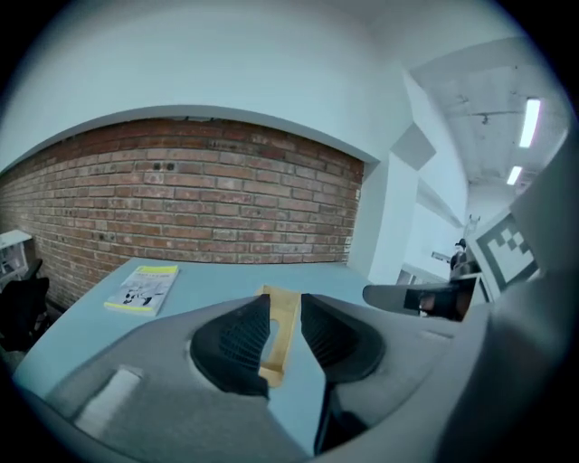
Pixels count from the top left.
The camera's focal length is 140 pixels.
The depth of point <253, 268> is 64.5 cm.
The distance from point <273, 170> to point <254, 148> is 13.7 cm.
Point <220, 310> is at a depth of 7.3 cm.
